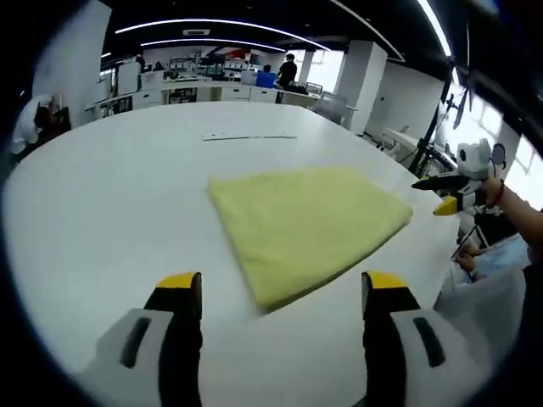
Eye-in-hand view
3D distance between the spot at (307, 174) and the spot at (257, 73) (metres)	2.6
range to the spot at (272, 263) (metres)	0.2
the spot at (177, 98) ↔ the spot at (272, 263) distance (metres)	4.9
